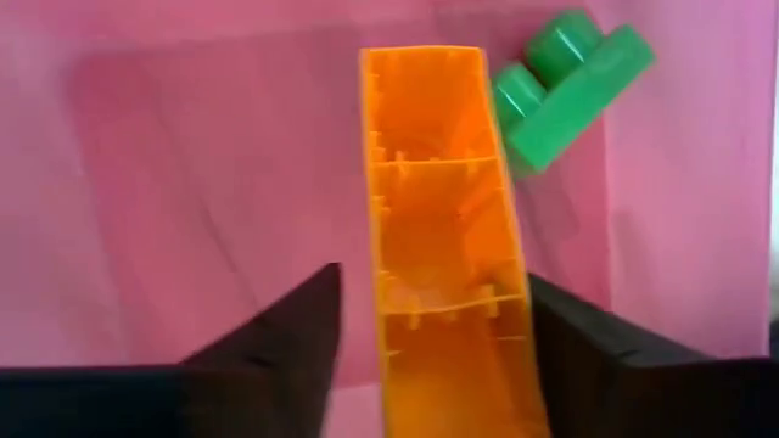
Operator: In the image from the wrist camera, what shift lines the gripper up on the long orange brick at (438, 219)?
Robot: right: 0.4 centimetres; up: 1.5 centimetres
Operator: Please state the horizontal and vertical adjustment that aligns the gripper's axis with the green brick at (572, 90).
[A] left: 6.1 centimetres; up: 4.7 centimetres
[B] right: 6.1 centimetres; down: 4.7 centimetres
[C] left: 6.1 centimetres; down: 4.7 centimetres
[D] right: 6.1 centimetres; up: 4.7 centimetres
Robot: [D] right: 6.1 centimetres; up: 4.7 centimetres
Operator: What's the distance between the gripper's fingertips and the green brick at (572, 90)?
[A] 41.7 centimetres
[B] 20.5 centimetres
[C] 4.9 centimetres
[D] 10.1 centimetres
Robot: [D] 10.1 centimetres
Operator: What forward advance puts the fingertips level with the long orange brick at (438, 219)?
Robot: 0.8 centimetres
